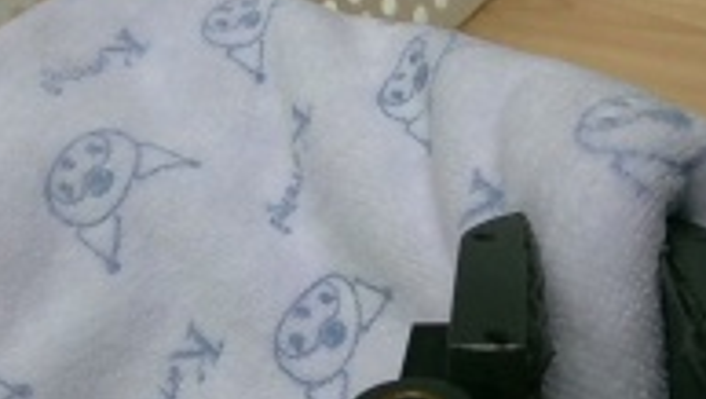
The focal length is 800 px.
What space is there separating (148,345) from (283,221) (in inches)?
1.21

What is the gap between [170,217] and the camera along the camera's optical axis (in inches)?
6.20

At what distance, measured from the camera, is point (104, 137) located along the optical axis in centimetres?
17.6

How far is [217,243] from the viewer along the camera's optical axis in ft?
0.492

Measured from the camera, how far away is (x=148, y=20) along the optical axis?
19.3 cm

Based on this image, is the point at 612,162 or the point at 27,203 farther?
the point at 27,203

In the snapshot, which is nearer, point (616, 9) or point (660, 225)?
point (660, 225)

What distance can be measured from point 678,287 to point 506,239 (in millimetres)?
21

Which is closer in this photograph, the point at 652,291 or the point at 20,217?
the point at 652,291

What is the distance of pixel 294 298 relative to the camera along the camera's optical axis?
134 millimetres

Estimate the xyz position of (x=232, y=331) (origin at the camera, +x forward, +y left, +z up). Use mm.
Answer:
(136, 19, -22)

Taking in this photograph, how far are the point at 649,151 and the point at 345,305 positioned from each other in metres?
0.055

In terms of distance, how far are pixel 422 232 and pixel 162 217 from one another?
57mm

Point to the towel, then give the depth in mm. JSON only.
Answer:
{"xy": [166, 269], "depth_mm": 150}

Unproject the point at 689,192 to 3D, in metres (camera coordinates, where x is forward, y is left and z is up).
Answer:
(0.098, -0.044, 0.001)

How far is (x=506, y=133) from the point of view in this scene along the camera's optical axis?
0.119 metres

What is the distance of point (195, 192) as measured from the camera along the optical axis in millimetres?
160

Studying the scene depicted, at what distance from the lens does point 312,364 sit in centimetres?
12.3
